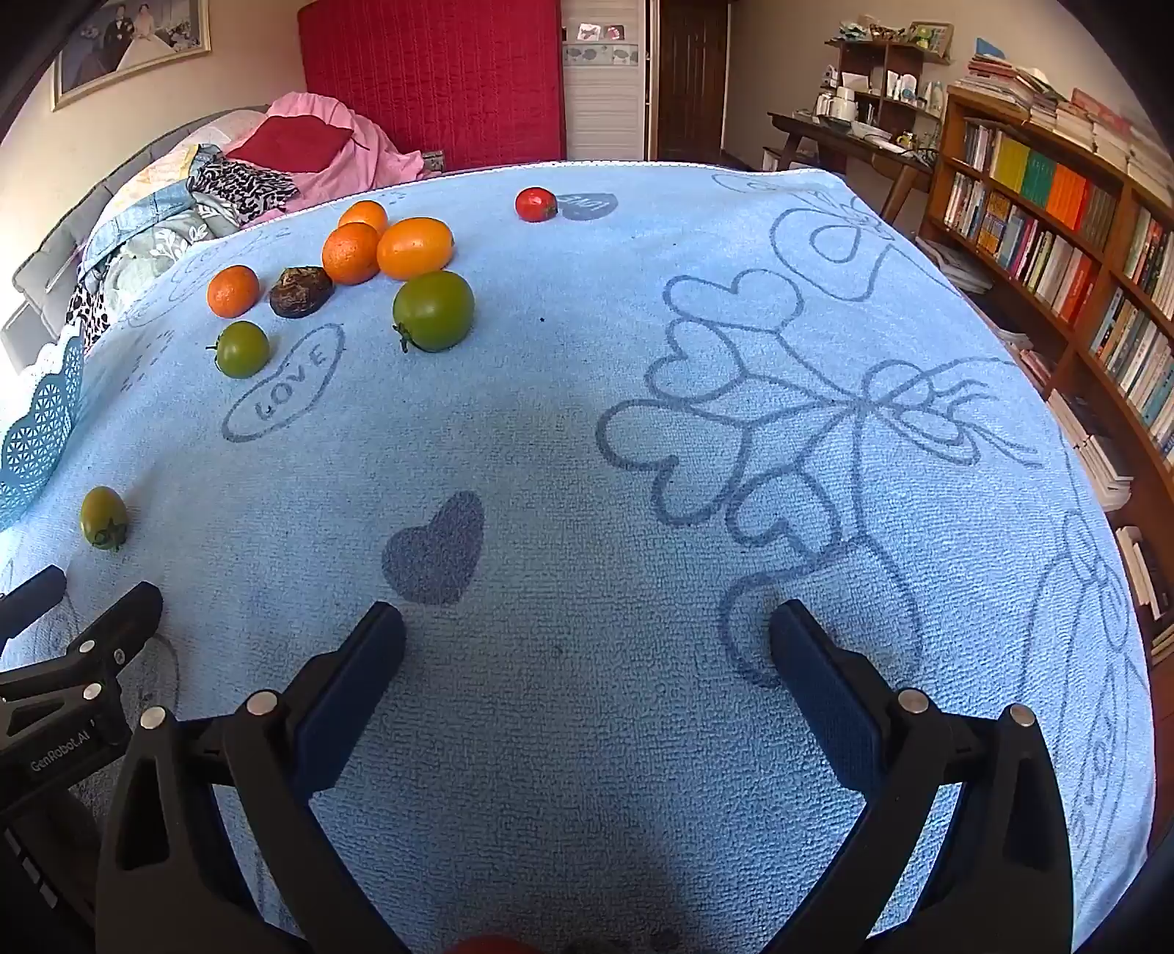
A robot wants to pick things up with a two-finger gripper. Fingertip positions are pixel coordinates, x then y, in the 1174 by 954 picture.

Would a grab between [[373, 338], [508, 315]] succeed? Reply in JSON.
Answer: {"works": true}

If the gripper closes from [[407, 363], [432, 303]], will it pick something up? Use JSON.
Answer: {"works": true}

